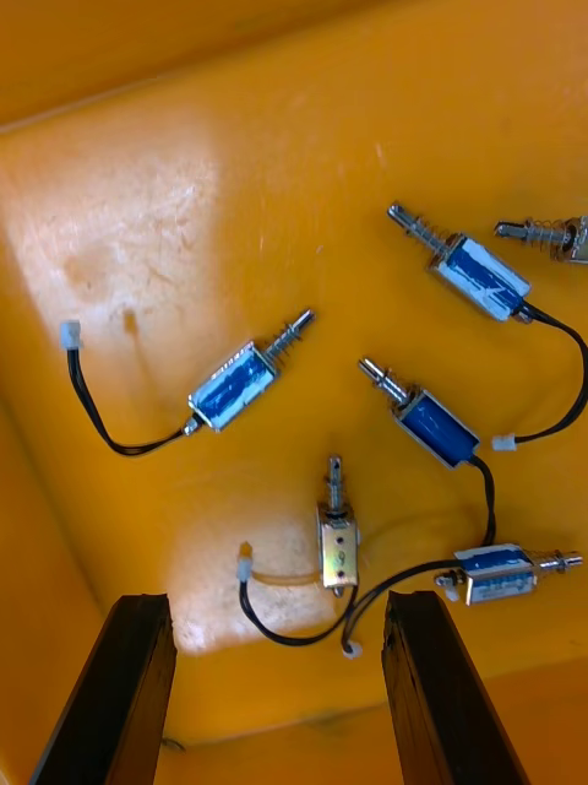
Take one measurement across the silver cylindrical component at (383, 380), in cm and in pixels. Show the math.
Actual span ~ 2.3 cm
Endpoints: (360, 360), (408, 403)
Span in pixels = sqrt((408 - 360)**2 + (403 - 360)**2) = 64 px
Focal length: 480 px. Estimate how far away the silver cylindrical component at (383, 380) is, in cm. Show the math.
Distance = focal length * actual span / span in pixels = 480 * 2.3 / 64 = 17.2 cm
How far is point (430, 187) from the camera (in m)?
0.162
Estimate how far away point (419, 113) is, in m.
0.157
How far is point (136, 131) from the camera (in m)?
0.157
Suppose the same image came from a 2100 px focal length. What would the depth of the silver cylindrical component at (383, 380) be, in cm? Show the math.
Distance = focal length * actual span / span in pixels = 2100 * 2.3 / 64 = 75.5 cm
